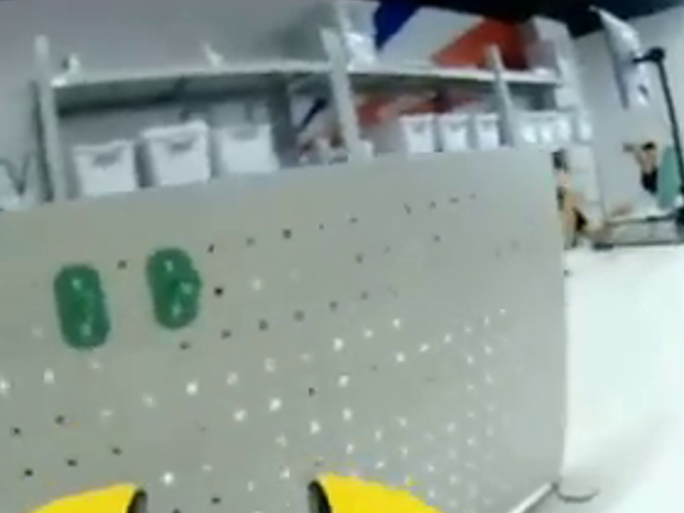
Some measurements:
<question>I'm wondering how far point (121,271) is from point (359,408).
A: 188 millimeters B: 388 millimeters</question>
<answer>A</answer>
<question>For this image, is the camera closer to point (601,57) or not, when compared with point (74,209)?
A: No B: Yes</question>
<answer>A</answer>
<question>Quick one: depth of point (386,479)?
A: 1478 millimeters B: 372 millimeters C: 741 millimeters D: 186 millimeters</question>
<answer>B</answer>
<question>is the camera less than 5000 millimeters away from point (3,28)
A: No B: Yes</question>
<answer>B</answer>
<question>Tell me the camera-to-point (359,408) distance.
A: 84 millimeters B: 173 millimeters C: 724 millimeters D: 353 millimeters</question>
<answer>D</answer>
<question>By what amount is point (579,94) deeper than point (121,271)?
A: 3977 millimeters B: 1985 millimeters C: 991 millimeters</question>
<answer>A</answer>
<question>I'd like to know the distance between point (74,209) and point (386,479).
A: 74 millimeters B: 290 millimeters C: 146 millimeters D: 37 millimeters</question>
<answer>B</answer>
